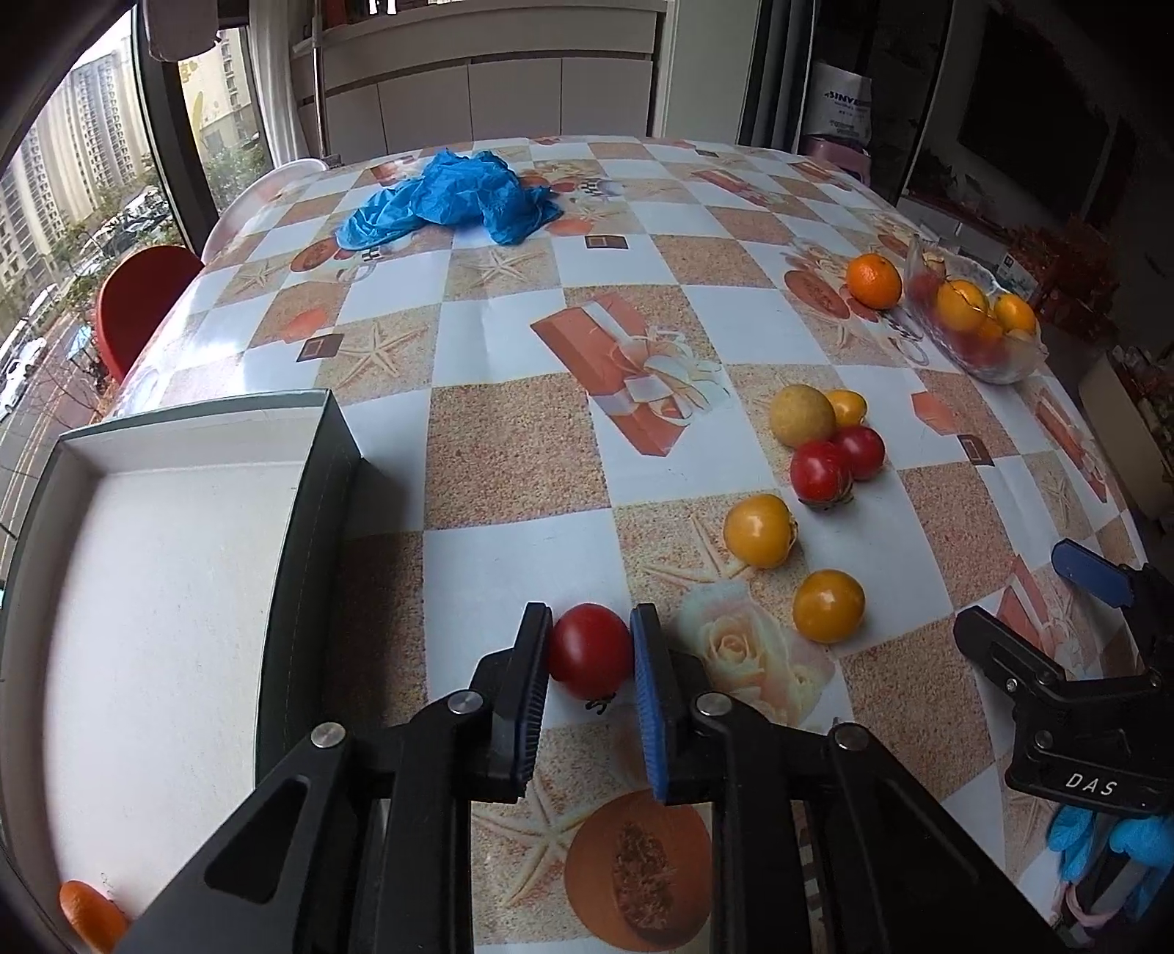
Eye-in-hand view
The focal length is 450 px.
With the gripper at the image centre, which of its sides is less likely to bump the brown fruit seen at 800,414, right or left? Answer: left
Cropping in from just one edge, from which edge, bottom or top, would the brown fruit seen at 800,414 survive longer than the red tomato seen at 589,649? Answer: bottom
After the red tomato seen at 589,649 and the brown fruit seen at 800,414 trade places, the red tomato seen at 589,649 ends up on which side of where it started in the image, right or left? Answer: right
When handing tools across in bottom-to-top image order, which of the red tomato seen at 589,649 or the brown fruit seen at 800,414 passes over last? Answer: the brown fruit
